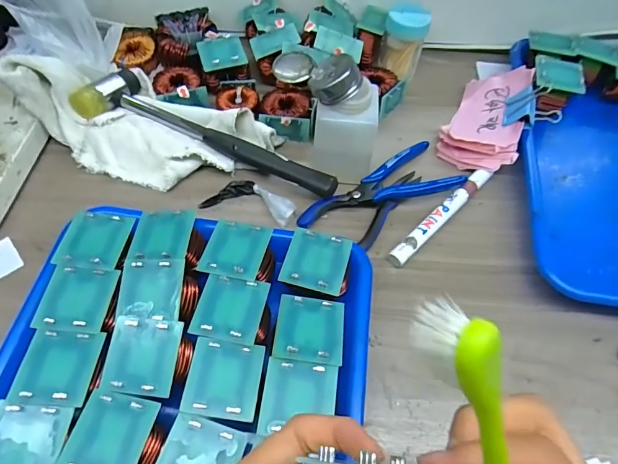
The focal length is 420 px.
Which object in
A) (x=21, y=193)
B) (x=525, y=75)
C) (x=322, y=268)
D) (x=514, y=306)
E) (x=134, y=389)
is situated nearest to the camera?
(x=134, y=389)

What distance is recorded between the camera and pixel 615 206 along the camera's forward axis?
16.52 inches

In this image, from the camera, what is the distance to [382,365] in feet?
1.043

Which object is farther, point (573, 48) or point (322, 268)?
point (573, 48)

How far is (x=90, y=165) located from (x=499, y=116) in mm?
408

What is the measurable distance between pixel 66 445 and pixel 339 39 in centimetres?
41.8

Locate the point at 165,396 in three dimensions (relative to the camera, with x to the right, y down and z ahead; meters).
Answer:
(-0.089, 0.102, 0.261)

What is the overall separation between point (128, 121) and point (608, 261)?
468 mm

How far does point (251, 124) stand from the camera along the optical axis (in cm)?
40.6

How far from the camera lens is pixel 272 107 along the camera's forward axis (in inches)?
16.78

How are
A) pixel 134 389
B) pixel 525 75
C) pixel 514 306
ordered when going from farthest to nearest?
pixel 525 75
pixel 514 306
pixel 134 389

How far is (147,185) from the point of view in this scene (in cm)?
39.7

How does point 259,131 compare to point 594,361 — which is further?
point 259,131

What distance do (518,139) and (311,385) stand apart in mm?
301

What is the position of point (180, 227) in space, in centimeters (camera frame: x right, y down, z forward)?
(-9.7, -0.4, 31.9)

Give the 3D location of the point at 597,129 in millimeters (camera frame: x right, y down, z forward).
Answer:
(325, -115, 473)

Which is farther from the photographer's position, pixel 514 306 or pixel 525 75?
pixel 525 75

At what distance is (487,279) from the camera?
36.0 centimetres

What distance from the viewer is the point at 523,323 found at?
1.122 feet

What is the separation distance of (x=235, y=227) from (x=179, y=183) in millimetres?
109

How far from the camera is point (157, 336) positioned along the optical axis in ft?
0.895

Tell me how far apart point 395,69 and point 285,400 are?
0.380 metres

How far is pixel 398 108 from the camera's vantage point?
0.478 m
